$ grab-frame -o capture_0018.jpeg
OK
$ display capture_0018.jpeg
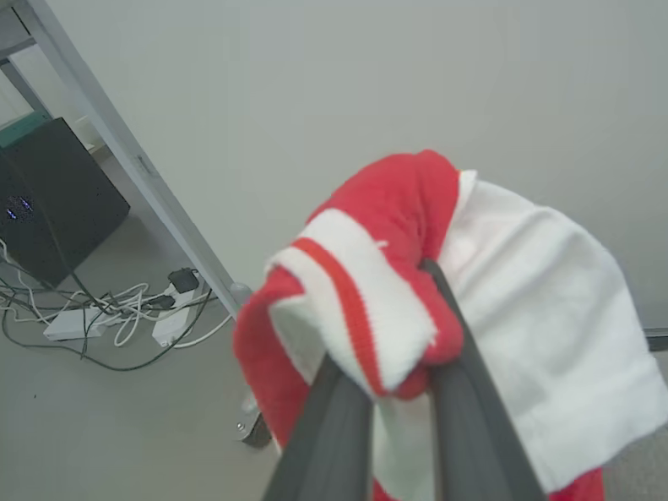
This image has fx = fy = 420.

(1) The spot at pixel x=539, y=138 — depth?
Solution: approx. 17.0 inches
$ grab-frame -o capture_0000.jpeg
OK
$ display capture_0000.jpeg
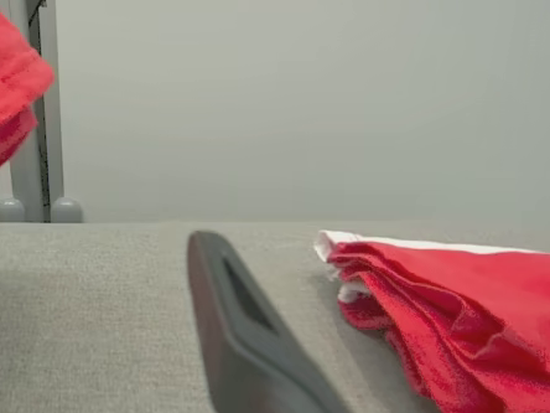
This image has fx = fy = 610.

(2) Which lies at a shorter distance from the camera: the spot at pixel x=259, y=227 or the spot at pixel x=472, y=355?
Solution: the spot at pixel x=472, y=355
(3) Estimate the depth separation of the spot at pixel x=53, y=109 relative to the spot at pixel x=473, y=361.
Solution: approx. 15.0 inches
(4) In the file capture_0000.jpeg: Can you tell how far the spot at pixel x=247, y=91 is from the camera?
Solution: approx. 26.6 inches
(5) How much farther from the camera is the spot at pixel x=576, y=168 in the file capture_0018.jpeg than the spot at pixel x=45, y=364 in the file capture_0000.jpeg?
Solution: 6.7 inches
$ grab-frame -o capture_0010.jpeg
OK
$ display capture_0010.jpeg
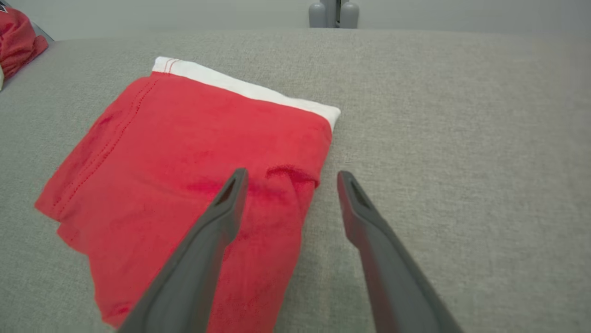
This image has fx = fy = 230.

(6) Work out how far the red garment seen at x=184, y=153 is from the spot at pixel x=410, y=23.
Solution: approx. 21.6 inches
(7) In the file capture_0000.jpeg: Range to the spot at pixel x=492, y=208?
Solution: approx. 31.2 inches
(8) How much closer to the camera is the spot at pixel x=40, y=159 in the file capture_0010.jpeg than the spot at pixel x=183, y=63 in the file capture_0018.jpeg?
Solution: 13.0 inches
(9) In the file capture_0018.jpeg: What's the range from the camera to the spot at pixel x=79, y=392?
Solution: approx. 46.0 inches
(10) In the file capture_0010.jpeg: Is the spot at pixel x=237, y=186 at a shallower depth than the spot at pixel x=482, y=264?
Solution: yes
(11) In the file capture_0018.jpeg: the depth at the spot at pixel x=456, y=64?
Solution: approx. 16.5 inches
